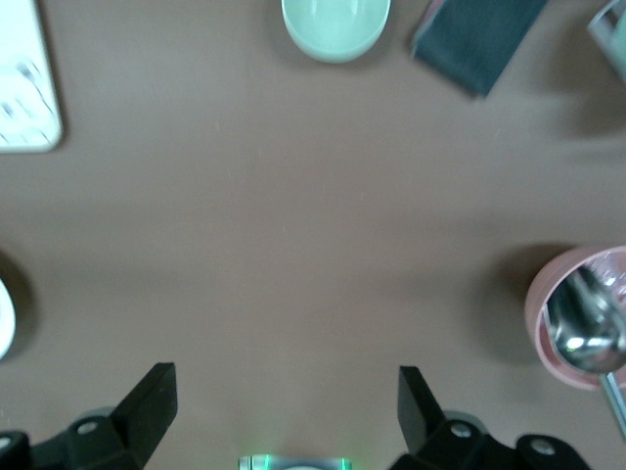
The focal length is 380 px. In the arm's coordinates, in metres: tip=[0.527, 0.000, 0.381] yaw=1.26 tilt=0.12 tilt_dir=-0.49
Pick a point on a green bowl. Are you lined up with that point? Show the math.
Green bowl: at (331, 29)
Going straight down, the gripper lands at: (311, 215)
Offset right in the image ≈ 0.028 m
Offset up in the image ≈ 0.235 m
Image right, in the arm's axes = (cos(yaw), sin(yaw)) = (cos(1.26), sin(1.26)) = (0.306, 0.952)
Image up, in the arm's axes = (-sin(yaw), cos(yaw)) = (-0.952, 0.306)
Move = offset right × image right + offset up × image up = 0.028 × (0.306, 0.952) + 0.235 × (-0.952, 0.306) = (-0.215, 0.099) m
New position = tip + move = (0.527, 0.000) + (-0.215, 0.099) = (0.312, 0.099) m
Distance to move = √((-0.215)² + 0.099²) = 0.237 m
Lined up (within 0.02 m)? 0.237 ≥ 0.02, so no
